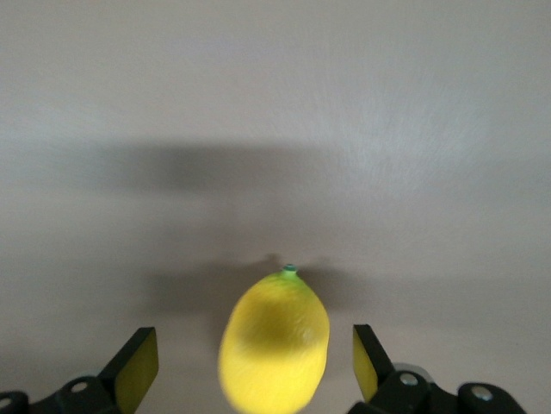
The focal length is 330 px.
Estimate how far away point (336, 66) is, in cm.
19.8
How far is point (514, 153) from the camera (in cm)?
20.2
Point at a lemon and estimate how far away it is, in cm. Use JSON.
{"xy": [272, 357], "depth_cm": 16.3}
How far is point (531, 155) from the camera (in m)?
0.20
